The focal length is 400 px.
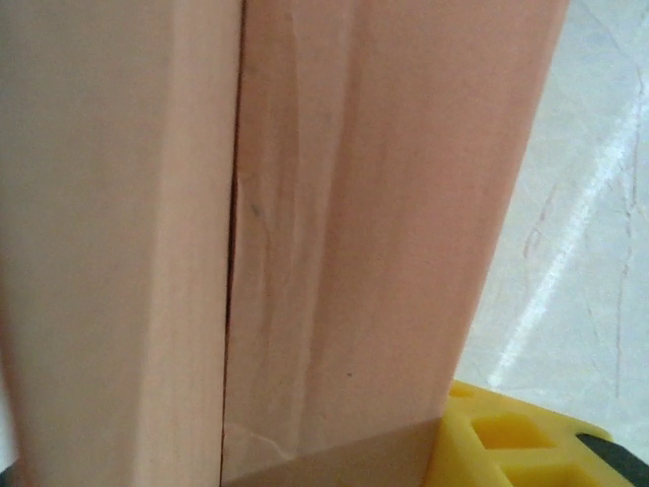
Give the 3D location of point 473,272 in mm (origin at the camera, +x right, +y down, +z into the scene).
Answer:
(23, 4, 60)

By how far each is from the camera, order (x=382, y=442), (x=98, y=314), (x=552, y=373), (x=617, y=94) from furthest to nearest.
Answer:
(x=552, y=373), (x=617, y=94), (x=382, y=442), (x=98, y=314)

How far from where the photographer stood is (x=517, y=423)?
6.7cm

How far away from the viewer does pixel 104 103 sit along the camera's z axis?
1.56 inches

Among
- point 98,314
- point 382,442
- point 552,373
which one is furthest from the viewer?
point 552,373

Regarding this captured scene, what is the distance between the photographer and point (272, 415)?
0.067 m

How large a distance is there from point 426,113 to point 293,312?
3.5cm

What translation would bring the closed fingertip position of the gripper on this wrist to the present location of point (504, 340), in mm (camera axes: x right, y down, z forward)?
(85, 9, 90)

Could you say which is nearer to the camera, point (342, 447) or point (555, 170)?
point (342, 447)

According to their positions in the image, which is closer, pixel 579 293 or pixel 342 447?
pixel 342 447

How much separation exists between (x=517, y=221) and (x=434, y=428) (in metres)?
0.133

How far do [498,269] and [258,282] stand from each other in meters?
0.148

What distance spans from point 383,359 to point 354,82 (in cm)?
4.2

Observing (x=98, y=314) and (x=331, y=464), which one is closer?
(x=98, y=314)

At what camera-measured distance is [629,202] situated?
164 mm

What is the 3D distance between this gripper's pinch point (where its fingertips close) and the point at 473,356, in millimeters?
120

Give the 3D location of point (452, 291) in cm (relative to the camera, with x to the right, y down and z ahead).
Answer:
(2.1, 0.7, 6.1)

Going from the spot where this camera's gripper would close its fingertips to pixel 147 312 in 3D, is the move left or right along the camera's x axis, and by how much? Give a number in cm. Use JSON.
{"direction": "left", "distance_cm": 2.1}

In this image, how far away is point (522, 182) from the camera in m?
0.170

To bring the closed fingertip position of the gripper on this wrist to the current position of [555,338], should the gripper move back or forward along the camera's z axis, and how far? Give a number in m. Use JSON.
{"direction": "forward", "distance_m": 0.086}

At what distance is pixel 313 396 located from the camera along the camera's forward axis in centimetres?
6.6

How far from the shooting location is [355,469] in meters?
0.071

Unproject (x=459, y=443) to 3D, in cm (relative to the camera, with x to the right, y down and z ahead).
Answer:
(2.2, 3.0, 6.0)

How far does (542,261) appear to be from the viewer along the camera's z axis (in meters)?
0.174

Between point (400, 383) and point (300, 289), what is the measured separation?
23 millimetres

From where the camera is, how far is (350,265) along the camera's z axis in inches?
2.35
